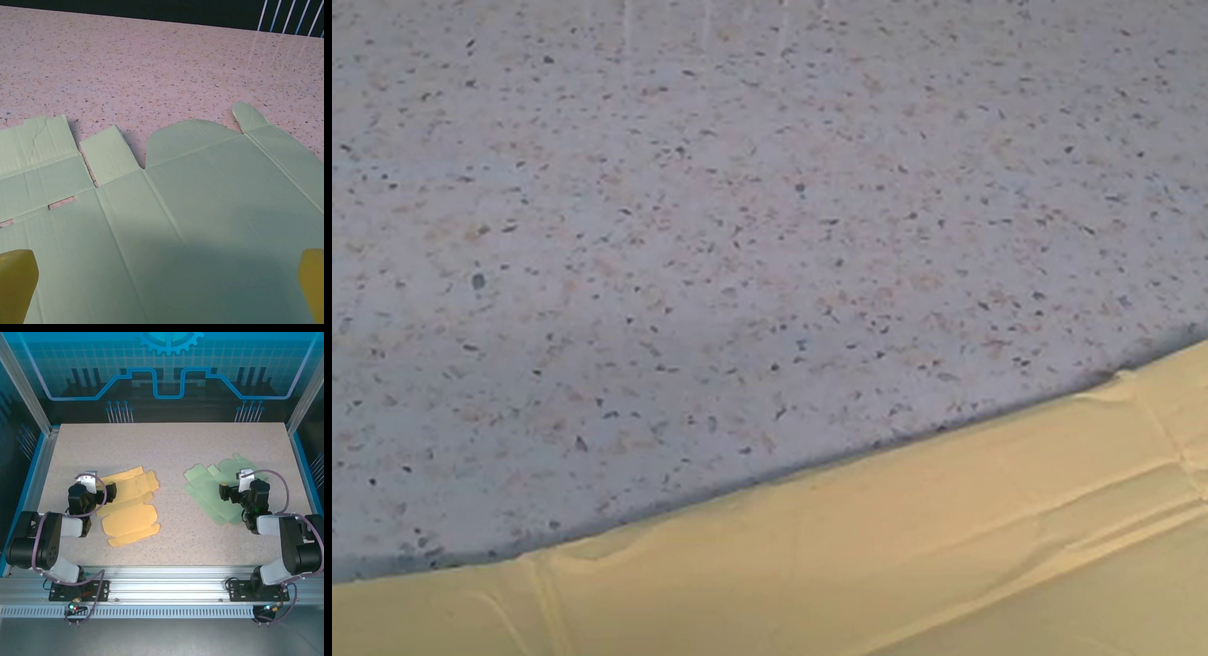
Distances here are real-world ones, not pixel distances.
- What's the spatial distance between the spot at pixel column 1118, row 228 and the spot at pixel column 1178, row 319?
- 0.037 metres
- Quick one: depth of the spot at pixel column 1178, row 319?
- 0.265 metres
- What's the z-distance of the spot at pixel column 338, row 255 from the camera?
- 0.243 metres
- So which is further, the spot at pixel column 714, row 450 or the spot at pixel column 497, row 208?
- the spot at pixel column 497, row 208
